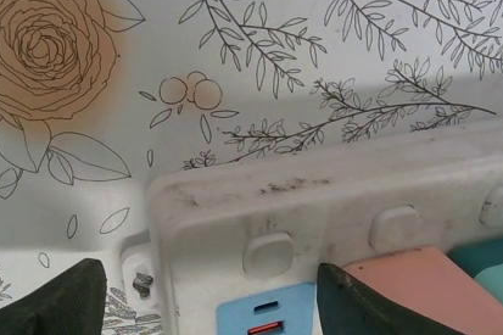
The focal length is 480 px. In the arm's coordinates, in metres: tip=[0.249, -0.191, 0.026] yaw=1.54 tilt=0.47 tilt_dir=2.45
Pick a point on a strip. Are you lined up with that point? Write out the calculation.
Strip: pixel (344, 185)
Going straight down, the gripper lands at: (208, 270)
Offset right in the image ≈ 0.039 m
Offset up in the image ≈ 0.027 m
Image right, in the arm's axes = (cos(yaw), sin(yaw)) = (cos(1.54), sin(1.54)) = (0.031, 1.000)
Image up, in the arm's axes = (-sin(yaw), cos(yaw)) = (-1.000, 0.031)
Move = offset right × image right + offset up × image up = 0.039 × (0.031, 1.000) + 0.027 × (-1.000, 0.031) = (-0.026, 0.040) m
Goal = tip + move = (0.249, -0.191) + (-0.026, 0.040) = (0.223, -0.151) m
Distance to move = √((-0.026)² + 0.040²) = 0.048 m
Lined up (within 0.02 m)? 0.048 ≥ 0.02, so no
